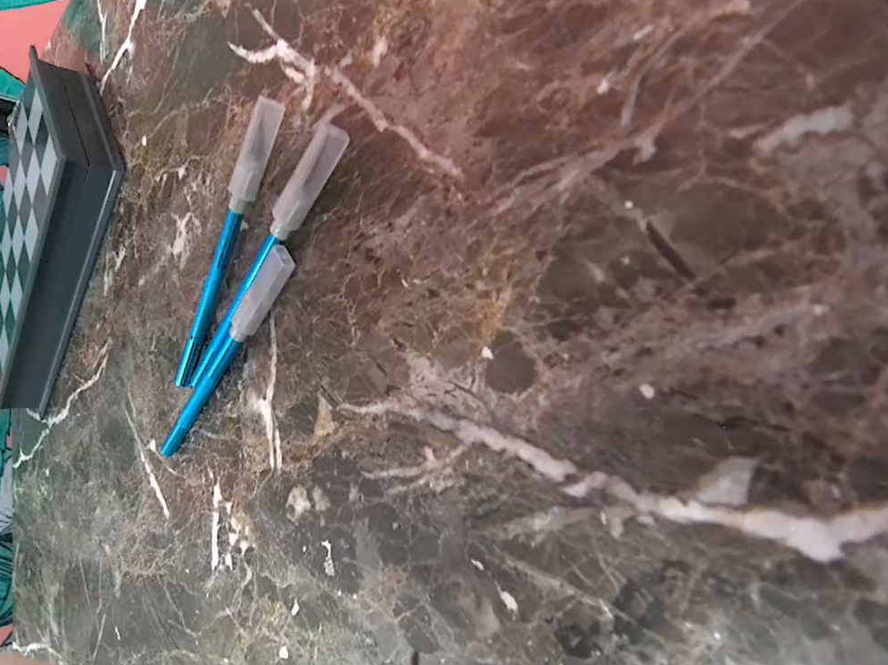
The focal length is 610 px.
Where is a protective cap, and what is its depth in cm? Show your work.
Position in the image: (331, 138)
Endpoints: (275, 236), (337, 128)
Span in pixels = sqrt((337 - 275)^2 + (236 - 128)^2) = 125 px
Real span ≈ 4.7 cm
Distance from the camera = focal length * real span / span in pixels = 610 * 4.7 / 125 = 22.9 cm
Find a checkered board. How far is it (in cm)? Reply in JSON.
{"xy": [67, 161], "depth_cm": 37.7}
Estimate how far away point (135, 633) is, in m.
0.365
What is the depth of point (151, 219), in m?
0.363
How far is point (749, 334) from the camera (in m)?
0.126
